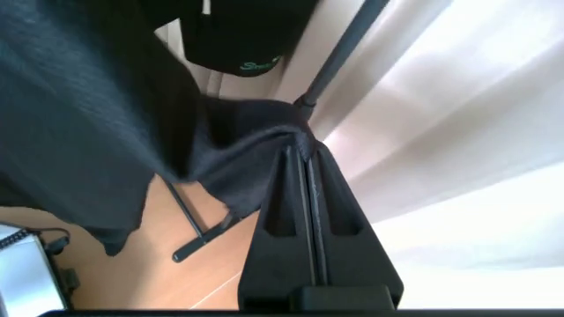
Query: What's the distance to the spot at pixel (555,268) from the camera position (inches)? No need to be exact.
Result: Depth: 15 inches.
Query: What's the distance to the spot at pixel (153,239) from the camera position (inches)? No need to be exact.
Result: Depth: 39 inches.
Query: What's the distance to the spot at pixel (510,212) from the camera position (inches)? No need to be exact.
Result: Depth: 17 inches.
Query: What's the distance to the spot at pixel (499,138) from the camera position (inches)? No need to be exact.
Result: Depth: 16 inches.
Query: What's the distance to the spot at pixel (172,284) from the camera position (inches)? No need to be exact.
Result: Depth: 38 inches.
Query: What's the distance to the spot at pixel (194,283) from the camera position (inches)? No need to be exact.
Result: Depth: 39 inches.
